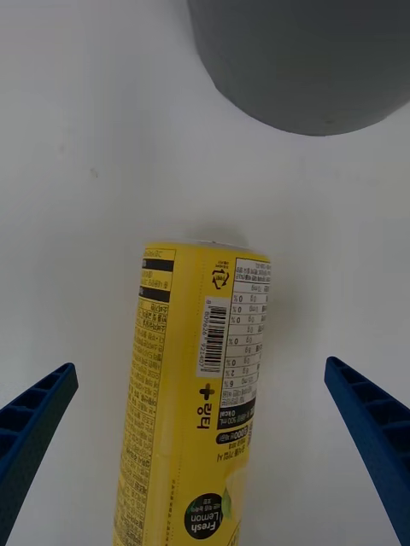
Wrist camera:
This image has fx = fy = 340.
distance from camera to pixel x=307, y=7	11.2 centimetres
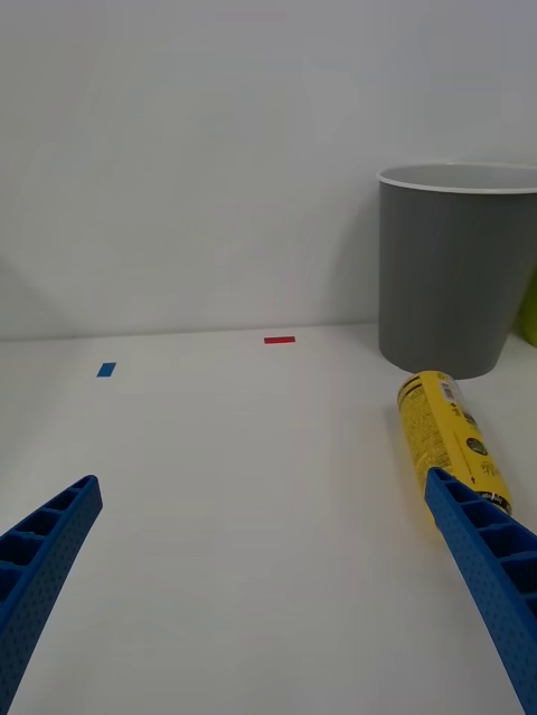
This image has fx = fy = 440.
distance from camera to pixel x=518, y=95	54.3 centimetres
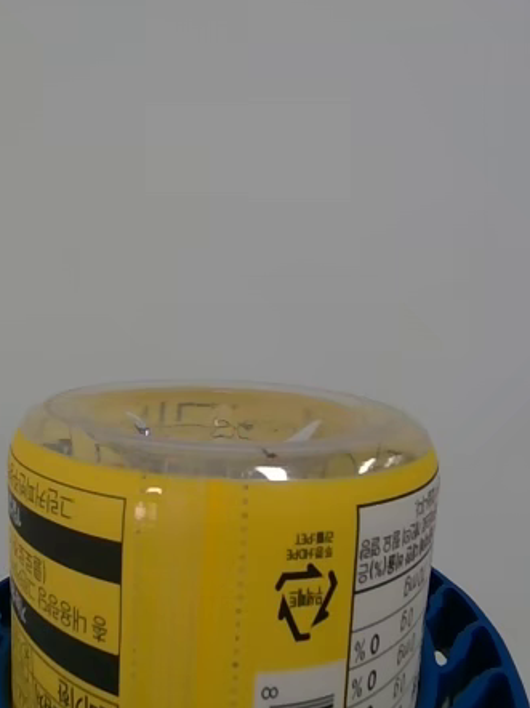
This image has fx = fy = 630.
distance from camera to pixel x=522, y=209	48.4 centimetres
